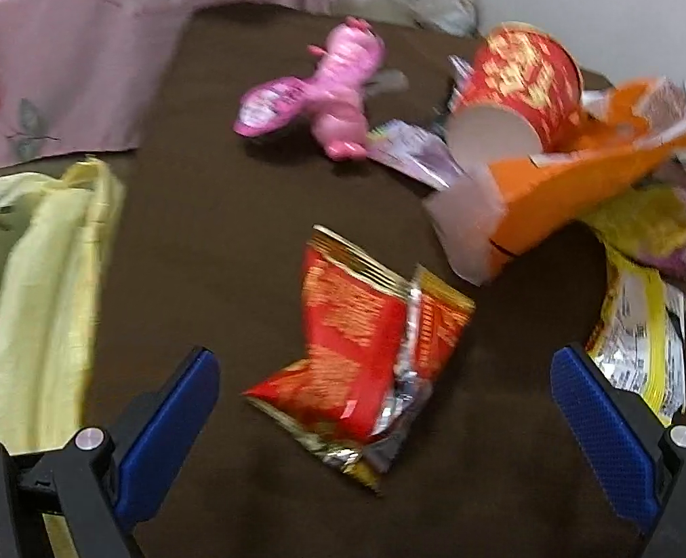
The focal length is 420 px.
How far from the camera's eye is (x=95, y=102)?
436 mm

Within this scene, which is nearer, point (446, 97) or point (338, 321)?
point (338, 321)

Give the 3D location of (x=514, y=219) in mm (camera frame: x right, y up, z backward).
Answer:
(67, 23, -153)

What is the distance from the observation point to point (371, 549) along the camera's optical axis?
0.13 m

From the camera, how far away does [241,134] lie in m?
0.22

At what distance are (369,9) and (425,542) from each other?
2.02m

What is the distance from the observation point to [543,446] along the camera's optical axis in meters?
0.16

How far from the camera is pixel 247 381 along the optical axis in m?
0.16

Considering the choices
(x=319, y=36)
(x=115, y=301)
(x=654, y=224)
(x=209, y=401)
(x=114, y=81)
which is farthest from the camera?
(x=114, y=81)

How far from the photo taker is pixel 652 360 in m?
0.16

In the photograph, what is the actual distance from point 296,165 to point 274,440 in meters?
0.15

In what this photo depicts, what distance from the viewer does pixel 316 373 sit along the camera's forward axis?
0.441 feet

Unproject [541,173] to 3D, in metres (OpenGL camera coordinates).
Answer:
(0.064, 0.034, -0.122)

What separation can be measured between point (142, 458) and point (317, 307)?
8.8 cm

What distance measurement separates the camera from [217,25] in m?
0.32

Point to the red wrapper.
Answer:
[375, 349]

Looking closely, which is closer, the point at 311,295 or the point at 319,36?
the point at 311,295

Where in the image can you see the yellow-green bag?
(15, 281)

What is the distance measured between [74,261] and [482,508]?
0.708 ft
